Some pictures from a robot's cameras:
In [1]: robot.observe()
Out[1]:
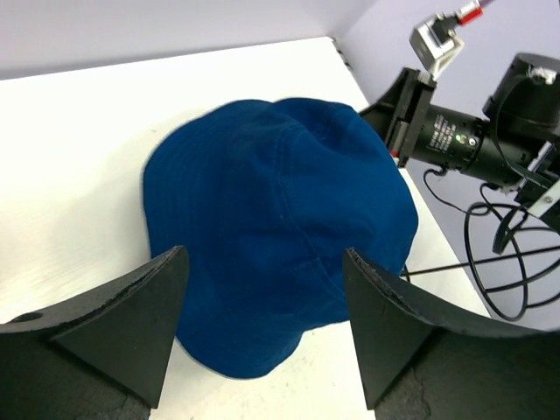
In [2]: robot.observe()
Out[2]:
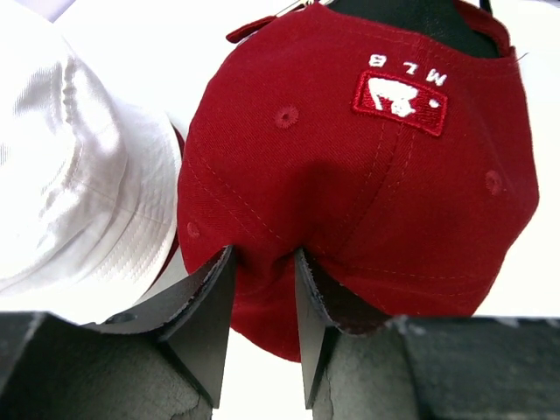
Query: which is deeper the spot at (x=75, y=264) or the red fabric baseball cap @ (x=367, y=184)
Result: The spot at (x=75, y=264)
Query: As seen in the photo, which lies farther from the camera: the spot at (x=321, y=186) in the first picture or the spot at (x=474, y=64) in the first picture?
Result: The spot at (x=474, y=64) in the first picture
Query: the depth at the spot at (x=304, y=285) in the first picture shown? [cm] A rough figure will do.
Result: 19 cm
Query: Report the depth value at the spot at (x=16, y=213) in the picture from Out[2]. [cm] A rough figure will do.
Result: 16 cm
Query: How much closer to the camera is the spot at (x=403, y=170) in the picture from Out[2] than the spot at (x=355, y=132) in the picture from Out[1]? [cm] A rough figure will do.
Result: 10 cm
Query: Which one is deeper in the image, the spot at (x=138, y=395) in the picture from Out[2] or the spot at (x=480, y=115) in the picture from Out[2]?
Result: The spot at (x=480, y=115) in the picture from Out[2]
